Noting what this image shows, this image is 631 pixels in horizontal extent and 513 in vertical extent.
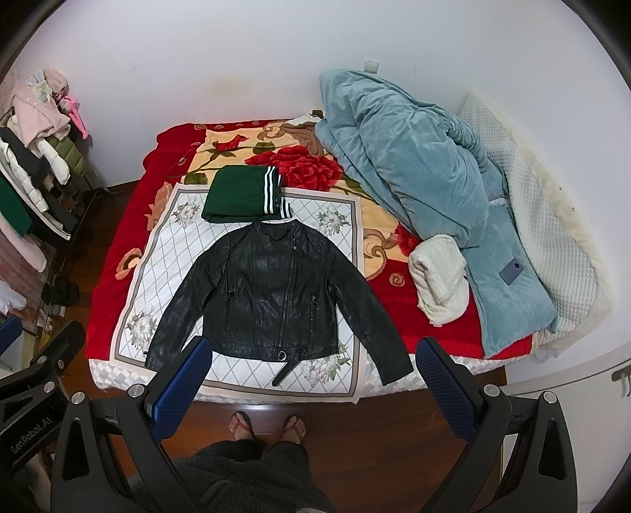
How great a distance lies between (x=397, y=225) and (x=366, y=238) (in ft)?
0.590

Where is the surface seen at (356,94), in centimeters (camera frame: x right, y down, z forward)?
(20.7, -84.7, 98.4)

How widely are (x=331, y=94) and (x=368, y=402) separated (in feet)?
5.526

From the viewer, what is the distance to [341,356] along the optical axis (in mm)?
759

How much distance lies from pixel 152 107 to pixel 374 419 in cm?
239.1

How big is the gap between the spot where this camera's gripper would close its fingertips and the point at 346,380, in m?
0.703

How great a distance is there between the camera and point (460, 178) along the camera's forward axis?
80.1 centimetres

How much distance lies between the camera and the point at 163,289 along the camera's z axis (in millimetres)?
798

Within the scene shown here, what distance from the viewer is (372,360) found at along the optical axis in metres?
0.758

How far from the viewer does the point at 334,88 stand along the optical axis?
1.067 meters

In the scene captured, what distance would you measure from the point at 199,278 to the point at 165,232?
31.3 cm

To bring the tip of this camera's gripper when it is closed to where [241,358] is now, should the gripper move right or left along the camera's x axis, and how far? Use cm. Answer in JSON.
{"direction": "left", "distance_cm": 24.2}

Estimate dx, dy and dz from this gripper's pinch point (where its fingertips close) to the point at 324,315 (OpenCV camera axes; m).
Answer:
(0.029, 0.143, 0.679)

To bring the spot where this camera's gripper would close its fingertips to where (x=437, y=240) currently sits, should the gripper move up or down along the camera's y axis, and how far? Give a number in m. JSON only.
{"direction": "up", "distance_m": 0.126}

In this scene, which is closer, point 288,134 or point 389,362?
point 389,362

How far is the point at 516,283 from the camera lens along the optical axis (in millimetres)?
837

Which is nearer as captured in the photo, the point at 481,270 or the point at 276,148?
the point at 481,270

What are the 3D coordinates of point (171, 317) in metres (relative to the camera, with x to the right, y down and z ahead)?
(-0.520, 0.196, 0.745)

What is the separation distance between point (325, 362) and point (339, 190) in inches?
30.09

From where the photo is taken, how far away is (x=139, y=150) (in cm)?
137.3

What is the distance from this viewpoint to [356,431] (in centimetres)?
103.2

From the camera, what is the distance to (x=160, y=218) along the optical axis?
0.934 meters

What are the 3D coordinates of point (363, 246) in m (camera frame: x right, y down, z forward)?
(0.192, -0.065, 0.964)

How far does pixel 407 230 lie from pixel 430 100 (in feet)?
3.785
